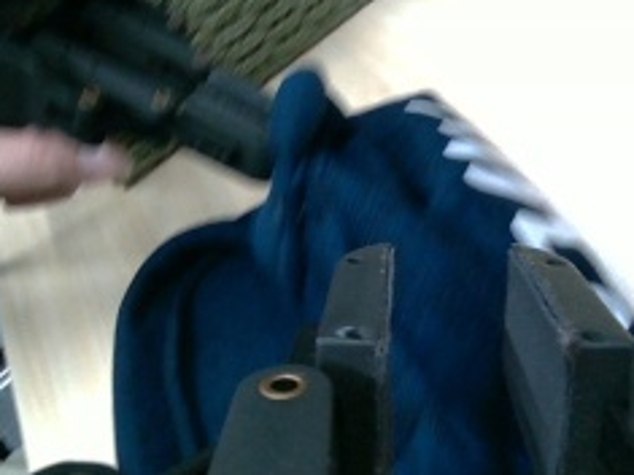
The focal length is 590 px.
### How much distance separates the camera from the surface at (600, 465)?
0.072 m

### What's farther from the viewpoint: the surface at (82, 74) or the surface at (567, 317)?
the surface at (82, 74)

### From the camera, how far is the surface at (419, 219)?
0.203 m

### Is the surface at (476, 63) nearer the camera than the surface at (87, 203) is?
yes

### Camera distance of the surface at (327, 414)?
0.065 m

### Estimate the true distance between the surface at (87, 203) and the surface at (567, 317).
0.369 m

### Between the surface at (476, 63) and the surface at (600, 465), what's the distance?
0.266 m

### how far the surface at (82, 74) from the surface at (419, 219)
0.123 m

